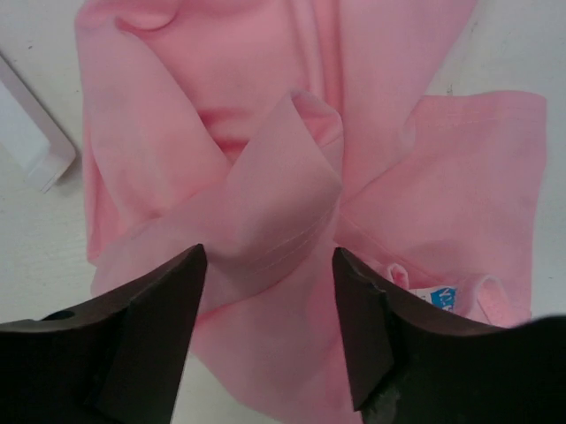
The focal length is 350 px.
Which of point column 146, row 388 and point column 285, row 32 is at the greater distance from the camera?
Point column 285, row 32
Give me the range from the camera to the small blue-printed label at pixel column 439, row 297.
20.9 centimetres
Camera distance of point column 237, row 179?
15.1 centimetres
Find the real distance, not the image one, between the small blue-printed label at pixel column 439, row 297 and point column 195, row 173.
16.3 centimetres
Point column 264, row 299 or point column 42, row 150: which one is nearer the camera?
Point column 264, row 299
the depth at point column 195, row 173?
20.2 centimetres
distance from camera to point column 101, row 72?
20.1 centimetres
